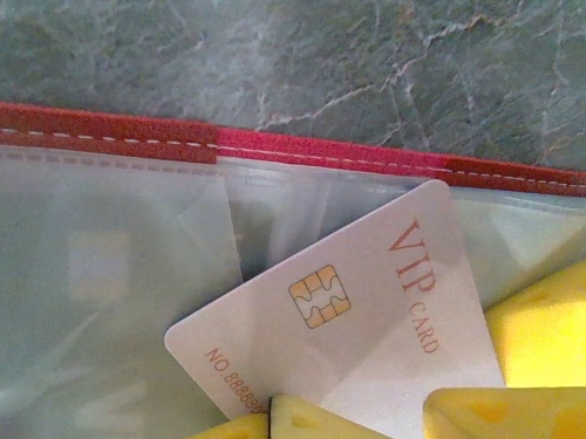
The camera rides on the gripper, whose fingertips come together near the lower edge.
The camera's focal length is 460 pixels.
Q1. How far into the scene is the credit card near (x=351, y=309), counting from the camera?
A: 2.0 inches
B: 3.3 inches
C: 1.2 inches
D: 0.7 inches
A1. B

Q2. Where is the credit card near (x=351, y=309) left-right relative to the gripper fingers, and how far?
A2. Right 0.6 inches

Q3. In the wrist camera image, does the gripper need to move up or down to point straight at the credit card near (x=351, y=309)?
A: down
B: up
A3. B

